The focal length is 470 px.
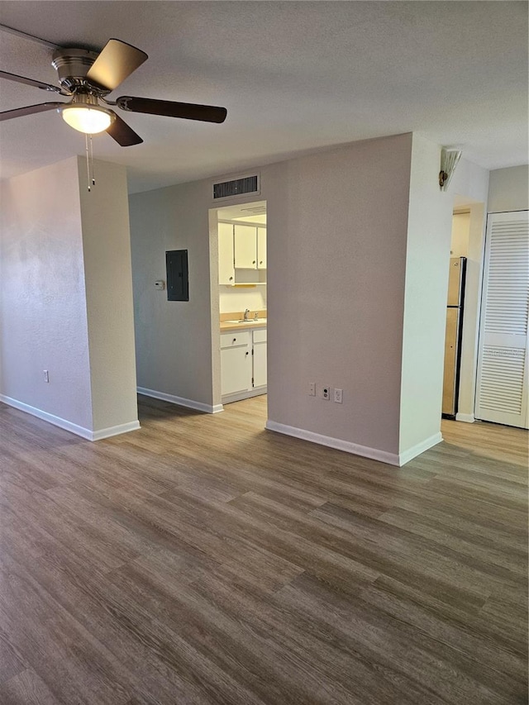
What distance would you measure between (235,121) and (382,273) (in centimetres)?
148

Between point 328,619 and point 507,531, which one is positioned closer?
point 328,619

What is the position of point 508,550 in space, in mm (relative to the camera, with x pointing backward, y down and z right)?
(-2516, 1068, 1314)

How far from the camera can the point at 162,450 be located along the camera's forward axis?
3986mm

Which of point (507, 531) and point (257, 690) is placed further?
point (507, 531)

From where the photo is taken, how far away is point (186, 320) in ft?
17.1

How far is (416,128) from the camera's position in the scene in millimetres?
3166

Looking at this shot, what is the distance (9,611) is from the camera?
2059mm

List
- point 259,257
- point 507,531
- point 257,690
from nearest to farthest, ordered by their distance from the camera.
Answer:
point 257,690
point 507,531
point 259,257

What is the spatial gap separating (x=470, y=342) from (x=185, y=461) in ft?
9.92

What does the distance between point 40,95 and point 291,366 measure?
106 inches

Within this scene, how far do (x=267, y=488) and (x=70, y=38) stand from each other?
8.96 feet

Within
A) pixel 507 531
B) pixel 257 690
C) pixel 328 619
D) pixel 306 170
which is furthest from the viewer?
pixel 306 170

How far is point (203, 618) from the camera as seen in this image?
2.01 m

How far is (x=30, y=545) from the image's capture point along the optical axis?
2.57 meters

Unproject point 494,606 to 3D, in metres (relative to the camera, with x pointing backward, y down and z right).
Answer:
(-2.09, 1.13, 1.03)

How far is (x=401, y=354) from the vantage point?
3.50 m

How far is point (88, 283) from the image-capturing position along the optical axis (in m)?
4.05

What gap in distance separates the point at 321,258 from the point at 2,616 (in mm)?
3111

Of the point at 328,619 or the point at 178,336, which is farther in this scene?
the point at 178,336

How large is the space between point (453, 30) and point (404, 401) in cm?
241

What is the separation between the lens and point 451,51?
2.05 metres

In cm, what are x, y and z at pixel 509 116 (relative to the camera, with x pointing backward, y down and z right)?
(-292, -148, 153)
